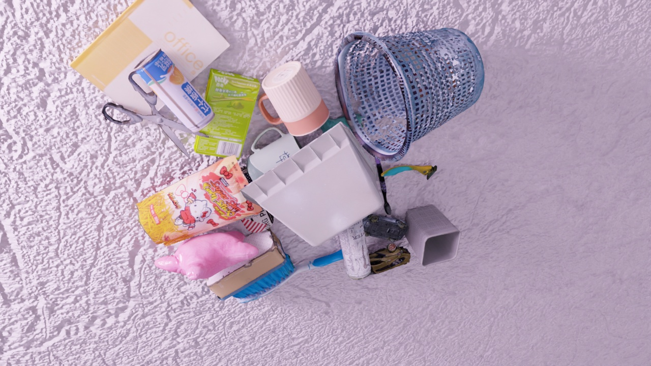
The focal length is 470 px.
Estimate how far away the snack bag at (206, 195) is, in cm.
87.7
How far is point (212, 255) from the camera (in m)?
0.883
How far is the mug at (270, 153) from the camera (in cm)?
88.1
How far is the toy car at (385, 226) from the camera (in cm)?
108.7
